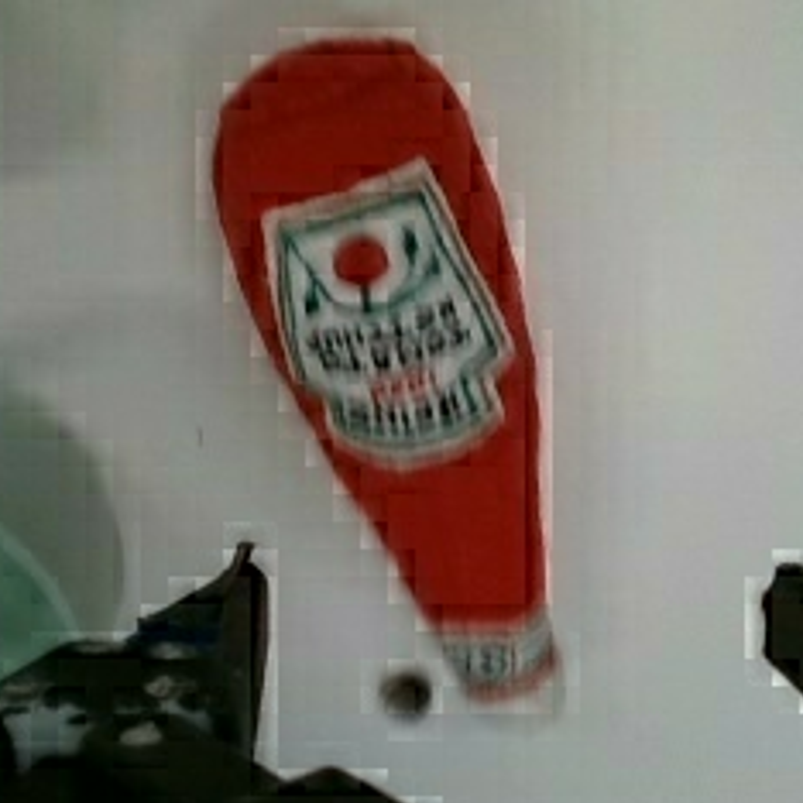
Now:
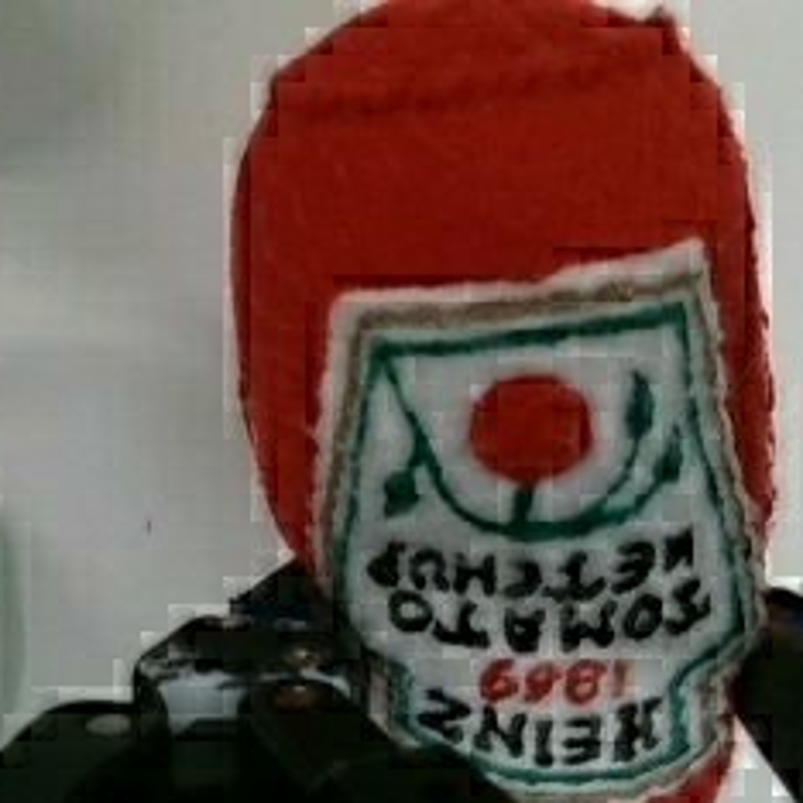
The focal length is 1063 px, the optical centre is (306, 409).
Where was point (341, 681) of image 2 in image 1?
on the gripper
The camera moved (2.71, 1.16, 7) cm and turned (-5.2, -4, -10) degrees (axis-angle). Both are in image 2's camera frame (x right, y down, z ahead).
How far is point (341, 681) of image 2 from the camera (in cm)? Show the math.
Match in image 1: it moves with the camera, so can't triangulate
Estimated depth ≈ 12.1 cm
